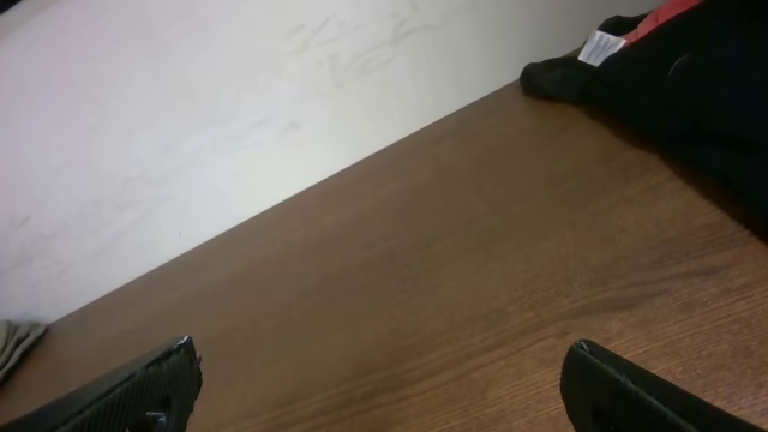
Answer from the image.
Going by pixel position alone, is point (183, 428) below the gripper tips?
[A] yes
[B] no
[A] yes
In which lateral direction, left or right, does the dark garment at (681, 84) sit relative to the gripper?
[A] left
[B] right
[B] right
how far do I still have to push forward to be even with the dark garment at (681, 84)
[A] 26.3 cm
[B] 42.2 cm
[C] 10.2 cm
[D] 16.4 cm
[A] 26.3 cm
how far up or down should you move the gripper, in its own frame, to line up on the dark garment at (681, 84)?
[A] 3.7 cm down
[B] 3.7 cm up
[B] 3.7 cm up
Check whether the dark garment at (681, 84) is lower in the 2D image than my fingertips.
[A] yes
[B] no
[B] no
